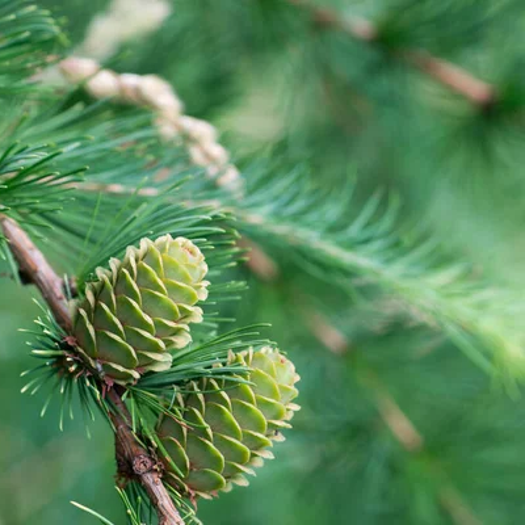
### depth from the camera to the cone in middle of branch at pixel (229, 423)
20.4 cm

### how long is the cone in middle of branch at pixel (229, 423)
2.9 cm

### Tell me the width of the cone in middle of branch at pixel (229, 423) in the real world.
1.9 cm

